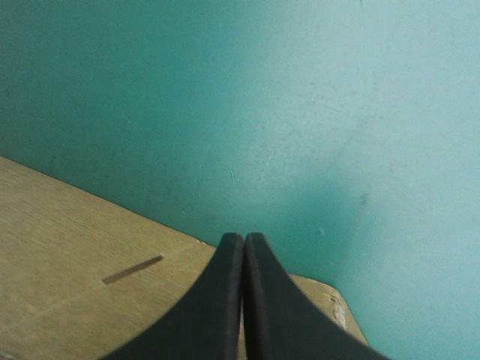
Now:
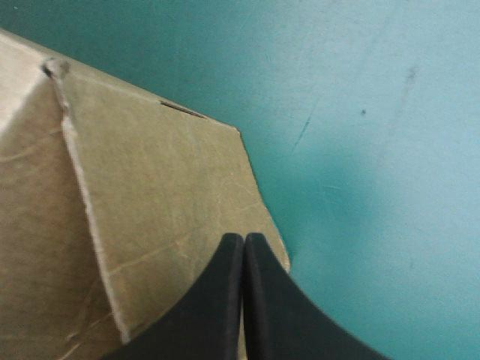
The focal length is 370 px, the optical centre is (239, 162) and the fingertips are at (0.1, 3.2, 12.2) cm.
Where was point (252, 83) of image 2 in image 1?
[217, 198]
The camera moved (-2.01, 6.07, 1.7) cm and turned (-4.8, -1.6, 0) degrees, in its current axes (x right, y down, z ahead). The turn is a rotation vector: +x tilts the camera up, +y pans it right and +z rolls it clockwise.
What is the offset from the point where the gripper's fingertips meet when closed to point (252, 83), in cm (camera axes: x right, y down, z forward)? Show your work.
Same point in image 1: (217, 198)
Lens distortion: small
Without the rotation = (217, 198) rotated by (4.8, 1.6, 0) degrees = (227, 167)
Disparity in y = 167 - 83 = 84 px
Pixels from centre = 167 - 162 = 5 px
Depth = (focal length · move down - pixels from centre · move ahead) / disparity = (370 · 6.07 - 5 · 1.7) / 84 = (2245.9 - 8.5) / 84 = 2237.4 / 84 = 26.6 cm
Right of the camera = (x - centre x) · depth / focal length = (252 - 239) · 26.6 / 370 = 0.9 cm
Down from the camera = (y - centre y) · depth / focal length = (83 - 162) · 26.6 / 370 = -5.7 cm
Offset = (right, down, depth) - fingertips = (0.9, -5.7, 26.6) - (0.1, 3.2, 12.2) = (0.8, -8.9, 14.4) cm
Between the fingers? no
